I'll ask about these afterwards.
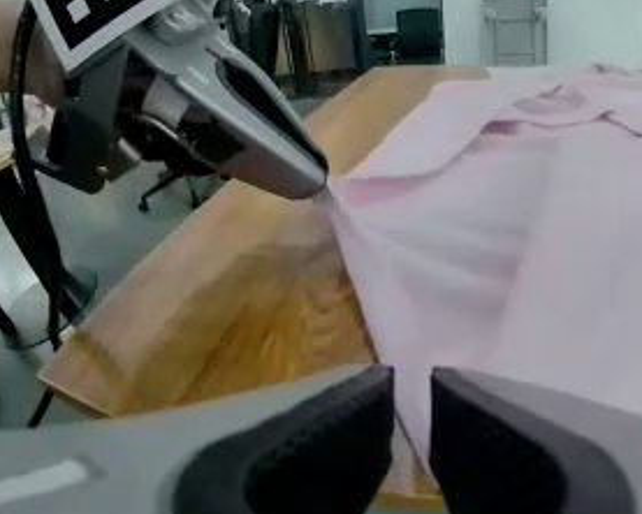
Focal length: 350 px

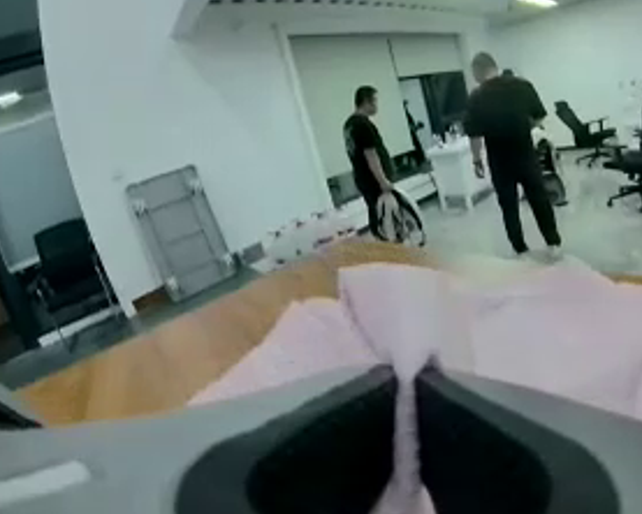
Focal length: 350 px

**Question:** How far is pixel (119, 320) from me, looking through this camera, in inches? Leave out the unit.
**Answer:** 124.4

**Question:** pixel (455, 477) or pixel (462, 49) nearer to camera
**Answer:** pixel (455, 477)

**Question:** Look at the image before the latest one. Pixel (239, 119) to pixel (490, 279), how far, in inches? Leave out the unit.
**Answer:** 6.5

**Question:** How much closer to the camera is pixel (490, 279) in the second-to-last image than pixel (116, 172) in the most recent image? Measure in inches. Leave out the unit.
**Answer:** 110.4

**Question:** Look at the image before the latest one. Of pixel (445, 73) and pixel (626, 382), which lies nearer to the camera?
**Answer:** pixel (626, 382)

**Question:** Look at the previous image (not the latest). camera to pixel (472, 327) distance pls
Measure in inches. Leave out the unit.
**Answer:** 6.7

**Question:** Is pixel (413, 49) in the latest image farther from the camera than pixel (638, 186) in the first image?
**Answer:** yes

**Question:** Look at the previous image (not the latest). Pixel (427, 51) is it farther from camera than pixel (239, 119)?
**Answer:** yes

